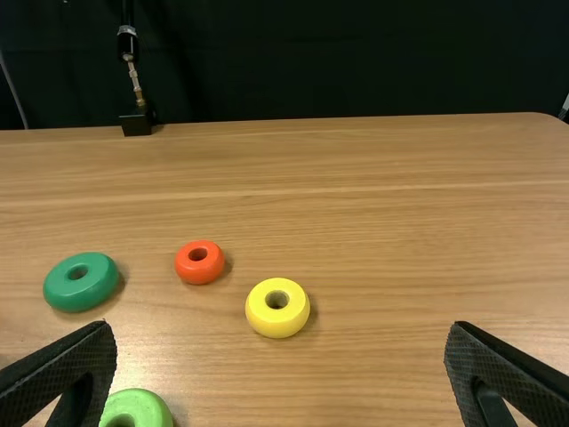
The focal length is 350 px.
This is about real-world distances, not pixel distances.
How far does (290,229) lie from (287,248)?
29 mm

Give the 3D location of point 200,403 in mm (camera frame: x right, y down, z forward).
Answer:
(-50, 121, 220)

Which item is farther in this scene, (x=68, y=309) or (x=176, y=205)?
(x=176, y=205)

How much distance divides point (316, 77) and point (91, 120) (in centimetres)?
43.6

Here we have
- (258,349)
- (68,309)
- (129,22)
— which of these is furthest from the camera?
(129,22)

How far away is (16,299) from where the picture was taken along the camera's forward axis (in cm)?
29.6

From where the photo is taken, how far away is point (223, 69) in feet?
2.02

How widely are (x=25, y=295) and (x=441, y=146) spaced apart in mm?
528

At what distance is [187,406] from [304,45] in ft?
1.85

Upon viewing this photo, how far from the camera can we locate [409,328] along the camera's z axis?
0.26 metres

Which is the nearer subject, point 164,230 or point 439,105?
point 164,230

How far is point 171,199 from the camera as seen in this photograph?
1.349ft

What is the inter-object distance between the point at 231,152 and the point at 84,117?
35.4cm

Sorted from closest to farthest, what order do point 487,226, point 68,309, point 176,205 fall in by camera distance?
point 68,309 → point 487,226 → point 176,205

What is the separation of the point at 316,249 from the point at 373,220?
0.254 ft

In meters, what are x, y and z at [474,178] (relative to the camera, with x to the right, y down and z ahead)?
(0.243, -0.046, 0.426)

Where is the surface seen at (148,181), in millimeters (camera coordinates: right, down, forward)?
(-169, -43, 446)

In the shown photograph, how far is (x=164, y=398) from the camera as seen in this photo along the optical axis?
0.731 feet

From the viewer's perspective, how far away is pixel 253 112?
658mm

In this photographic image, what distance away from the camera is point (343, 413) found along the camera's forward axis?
0.21m

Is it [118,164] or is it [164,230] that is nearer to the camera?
[164,230]

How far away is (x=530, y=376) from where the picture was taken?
0.206 ft

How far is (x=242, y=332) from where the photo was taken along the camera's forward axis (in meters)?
0.26
